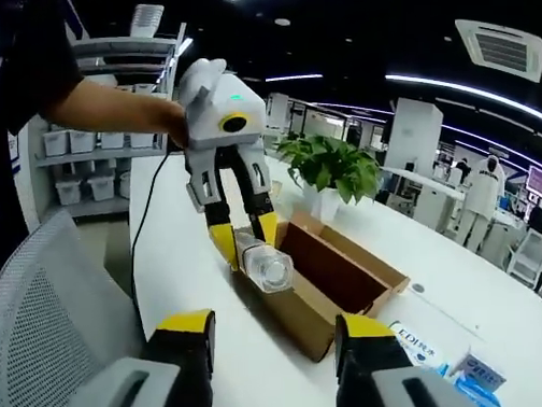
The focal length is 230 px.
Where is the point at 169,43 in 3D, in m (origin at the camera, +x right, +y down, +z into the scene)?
(-0.984, -1.541, 1.622)

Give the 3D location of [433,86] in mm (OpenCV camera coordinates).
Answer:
(3430, -2507, 3418)

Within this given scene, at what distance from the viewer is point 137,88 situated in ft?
8.553

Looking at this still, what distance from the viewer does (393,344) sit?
2.67 inches

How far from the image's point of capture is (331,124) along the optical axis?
18.955 feet

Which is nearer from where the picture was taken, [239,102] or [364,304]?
[239,102]

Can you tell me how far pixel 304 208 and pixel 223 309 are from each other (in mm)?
563

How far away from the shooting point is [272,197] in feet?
2.915

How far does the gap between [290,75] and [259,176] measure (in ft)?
19.920

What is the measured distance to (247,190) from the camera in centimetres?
24.2

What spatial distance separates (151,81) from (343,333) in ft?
14.265

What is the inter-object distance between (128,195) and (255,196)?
253.3 cm

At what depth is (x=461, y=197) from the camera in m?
2.363

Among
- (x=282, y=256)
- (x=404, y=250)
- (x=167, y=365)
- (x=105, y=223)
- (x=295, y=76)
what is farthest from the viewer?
(x=295, y=76)

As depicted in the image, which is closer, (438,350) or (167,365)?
(167,365)

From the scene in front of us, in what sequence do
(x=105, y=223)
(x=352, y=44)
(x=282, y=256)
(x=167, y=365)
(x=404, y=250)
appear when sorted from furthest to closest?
(x=352, y=44)
(x=105, y=223)
(x=404, y=250)
(x=282, y=256)
(x=167, y=365)

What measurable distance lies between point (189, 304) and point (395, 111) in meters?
6.163

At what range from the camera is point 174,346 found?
68 mm

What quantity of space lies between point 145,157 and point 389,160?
541.2 cm

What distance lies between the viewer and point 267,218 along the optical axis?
0.234m

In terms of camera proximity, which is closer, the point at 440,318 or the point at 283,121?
the point at 440,318

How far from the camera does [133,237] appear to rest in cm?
51.0

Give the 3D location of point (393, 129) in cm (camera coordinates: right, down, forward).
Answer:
(308.3, -188.8, 495.2)
